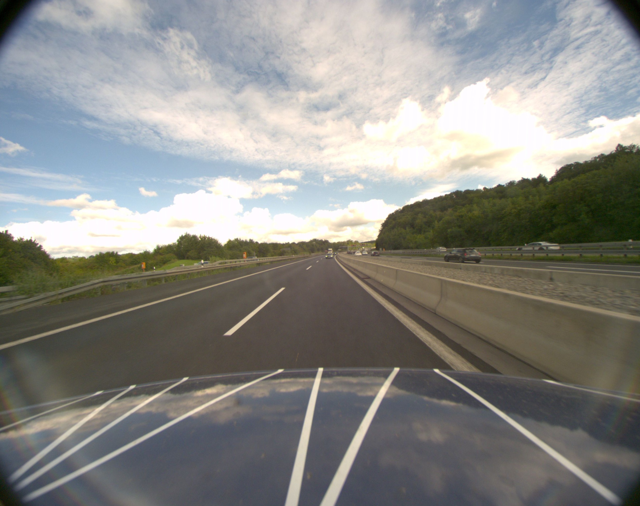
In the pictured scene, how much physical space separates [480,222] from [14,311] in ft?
288

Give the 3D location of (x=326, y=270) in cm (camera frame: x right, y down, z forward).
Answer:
(44, 140, 2044)

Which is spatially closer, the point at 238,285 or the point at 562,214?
the point at 238,285

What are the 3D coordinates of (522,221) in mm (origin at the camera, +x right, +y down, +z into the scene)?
(48562, -8307, 54266)

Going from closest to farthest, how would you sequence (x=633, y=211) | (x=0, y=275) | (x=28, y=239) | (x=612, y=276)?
(x=612, y=276), (x=0, y=275), (x=633, y=211), (x=28, y=239)

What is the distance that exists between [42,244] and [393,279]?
77901 millimetres

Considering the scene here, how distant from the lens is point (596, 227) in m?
42.4

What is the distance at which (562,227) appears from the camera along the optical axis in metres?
46.9

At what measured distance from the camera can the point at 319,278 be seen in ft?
47.2

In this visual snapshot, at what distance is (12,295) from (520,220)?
78168 mm

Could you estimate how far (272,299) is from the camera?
831cm

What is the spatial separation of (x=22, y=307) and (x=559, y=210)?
231 ft

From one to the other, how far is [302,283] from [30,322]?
9.45 meters

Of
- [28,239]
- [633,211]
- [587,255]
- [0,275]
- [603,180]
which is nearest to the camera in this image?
[587,255]

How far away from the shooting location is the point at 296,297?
8577mm

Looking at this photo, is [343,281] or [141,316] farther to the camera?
[343,281]

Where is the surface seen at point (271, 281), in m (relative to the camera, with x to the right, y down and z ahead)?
(-3.02, 1.60, 13.69)

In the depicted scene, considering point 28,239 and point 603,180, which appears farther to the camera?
point 28,239

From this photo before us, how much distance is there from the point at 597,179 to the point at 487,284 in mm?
61016

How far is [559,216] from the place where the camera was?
47.5 m

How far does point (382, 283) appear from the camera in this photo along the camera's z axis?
10.5 meters

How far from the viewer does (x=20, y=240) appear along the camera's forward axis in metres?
49.2

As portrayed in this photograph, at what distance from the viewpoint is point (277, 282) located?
43.8ft
